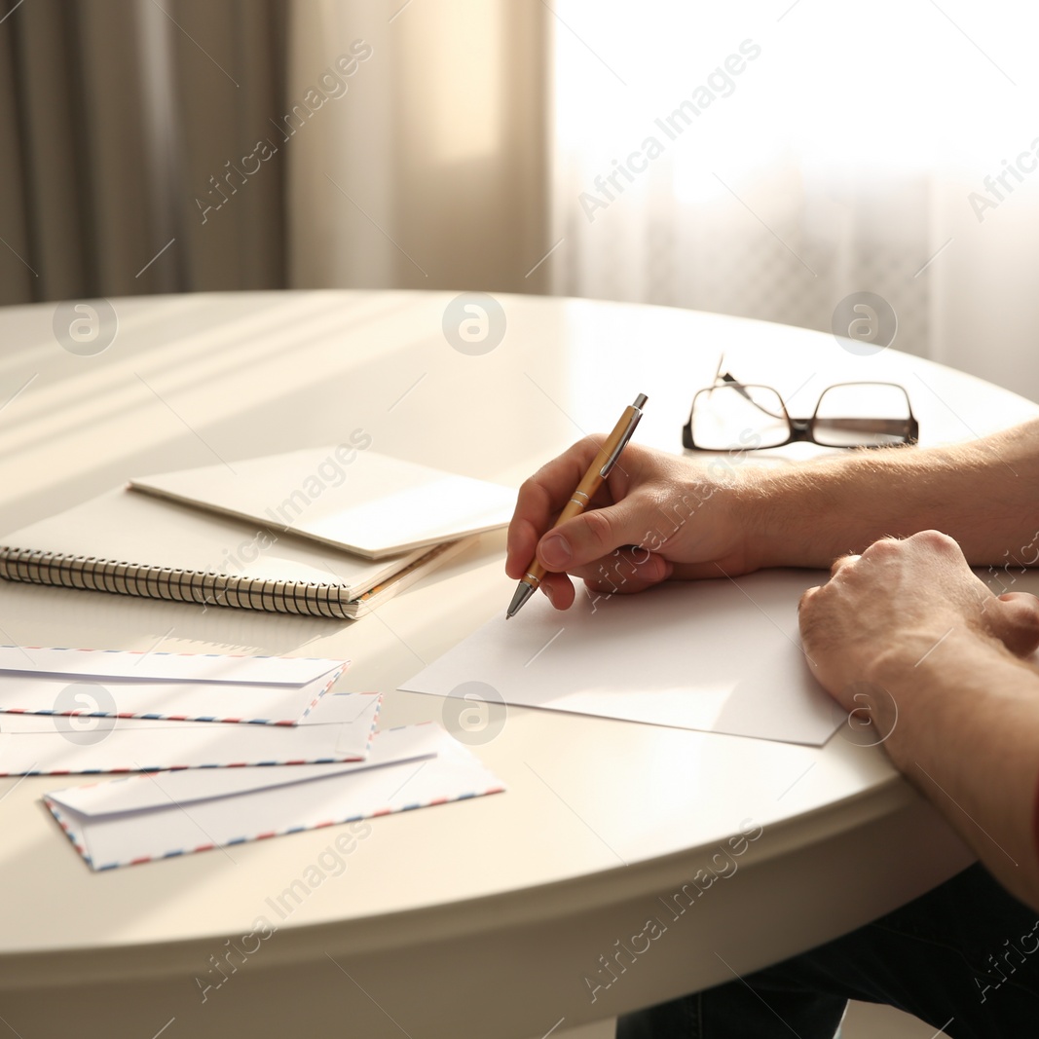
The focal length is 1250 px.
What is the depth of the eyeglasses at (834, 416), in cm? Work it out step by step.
Edge pixels: (683, 426), (918, 426)
Physical span ≈ 21.7 cm
Apparent span = 918 − 683 = 235 px
Depth = focal length × physical span / apparent span = 1250 × 21.7 / 235 = 115.4 cm
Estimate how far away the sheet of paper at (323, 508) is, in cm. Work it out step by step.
Edge pixels: (132, 481), (515, 500)
Physical span ≈ 29.1 cm
Apparent span = √((515 − 132)² + (500 − 481)²) = 383 px
Depth = focal length × physical span / apparent span = 1250 × 29.1 / 383 = 95.0 cm
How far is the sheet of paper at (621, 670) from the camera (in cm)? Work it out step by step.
Edge pixels: (424, 667), (842, 723)
Physical span ≈ 25.4 cm
Apparent span = √((842 − 424)² + (723 − 667)²) = 422 px
Depth = focal length × physical span / apparent span = 1250 × 25.4 / 422 = 75.2 cm
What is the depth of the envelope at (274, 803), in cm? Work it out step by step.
Edge pixels: (63, 832), (474, 756)
Physical span ≈ 20.2 cm
Apparent span = √((474 − 63)² + (832 − 756)²) = 418 px
Depth = focal length × physical span / apparent span = 1250 × 20.2 / 418 = 60.4 cm
